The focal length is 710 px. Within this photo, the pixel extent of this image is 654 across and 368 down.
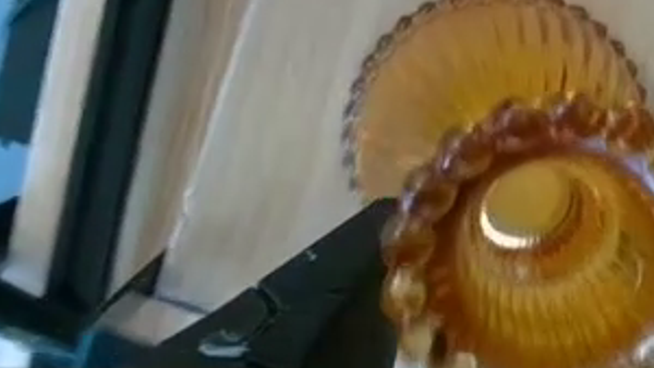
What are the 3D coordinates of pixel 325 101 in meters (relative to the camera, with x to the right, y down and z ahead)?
(0.000, -0.019, 0.161)

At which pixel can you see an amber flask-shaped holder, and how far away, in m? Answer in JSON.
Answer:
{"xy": [548, 268], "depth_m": 0.085}

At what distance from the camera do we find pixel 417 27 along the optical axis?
0.146 meters

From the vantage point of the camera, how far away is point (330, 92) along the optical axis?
0.160 metres

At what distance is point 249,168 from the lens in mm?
167

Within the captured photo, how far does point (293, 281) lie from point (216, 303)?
97 millimetres

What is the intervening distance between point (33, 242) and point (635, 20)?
9.98 inches

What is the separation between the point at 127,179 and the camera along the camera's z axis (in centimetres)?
31.5

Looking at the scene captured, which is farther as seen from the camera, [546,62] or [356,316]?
[546,62]

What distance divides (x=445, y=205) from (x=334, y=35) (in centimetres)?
8.6

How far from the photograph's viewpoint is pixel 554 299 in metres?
0.083

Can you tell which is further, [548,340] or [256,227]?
[256,227]

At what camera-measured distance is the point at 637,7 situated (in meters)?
0.146

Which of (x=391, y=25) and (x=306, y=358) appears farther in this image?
(x=391, y=25)

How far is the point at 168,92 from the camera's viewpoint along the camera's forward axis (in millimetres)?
315

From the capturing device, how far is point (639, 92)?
14.5 centimetres

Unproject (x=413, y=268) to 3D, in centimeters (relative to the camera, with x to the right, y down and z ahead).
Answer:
(1.0, 1.0, 8.2)

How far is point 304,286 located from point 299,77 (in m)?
0.090
